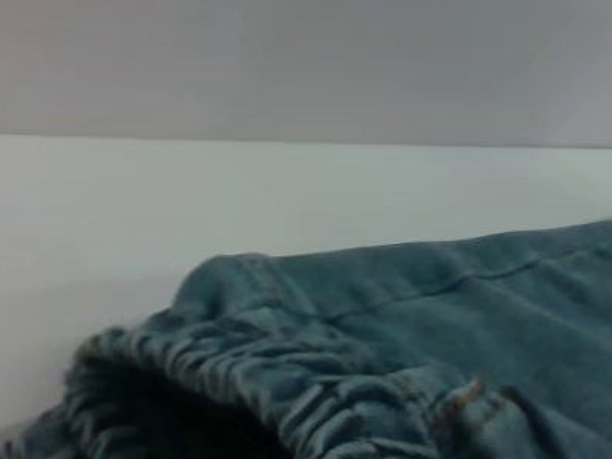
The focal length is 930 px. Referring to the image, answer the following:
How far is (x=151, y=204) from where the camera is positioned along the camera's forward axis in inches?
15.44

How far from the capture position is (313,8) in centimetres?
44.2

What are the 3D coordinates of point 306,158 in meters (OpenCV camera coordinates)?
(0.000, -0.037, 0.496)

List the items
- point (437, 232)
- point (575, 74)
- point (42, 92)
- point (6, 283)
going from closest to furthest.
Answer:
point (6, 283) < point (42, 92) < point (437, 232) < point (575, 74)

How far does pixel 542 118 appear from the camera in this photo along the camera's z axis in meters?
0.646

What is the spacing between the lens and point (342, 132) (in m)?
0.525

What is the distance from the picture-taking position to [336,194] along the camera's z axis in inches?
18.77

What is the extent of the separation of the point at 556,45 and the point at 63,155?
33.8cm

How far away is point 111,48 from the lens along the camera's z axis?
0.386m

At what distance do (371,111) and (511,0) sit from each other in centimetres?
10.0

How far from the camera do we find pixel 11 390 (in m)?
0.273

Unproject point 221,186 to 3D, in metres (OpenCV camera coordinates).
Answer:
(-0.039, -0.020, 0.431)

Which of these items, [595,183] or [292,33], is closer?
[292,33]

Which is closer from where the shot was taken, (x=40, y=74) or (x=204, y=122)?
(x=40, y=74)

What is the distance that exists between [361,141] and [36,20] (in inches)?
9.13

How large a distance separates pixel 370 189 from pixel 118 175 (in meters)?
0.151

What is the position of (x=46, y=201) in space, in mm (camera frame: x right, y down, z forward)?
(-102, -11, 360)

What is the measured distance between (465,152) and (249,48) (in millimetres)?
217

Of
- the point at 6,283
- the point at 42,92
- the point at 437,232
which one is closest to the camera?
the point at 6,283

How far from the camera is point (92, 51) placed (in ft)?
1.250

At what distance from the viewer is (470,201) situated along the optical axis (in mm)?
541

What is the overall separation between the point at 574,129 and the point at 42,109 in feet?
1.385
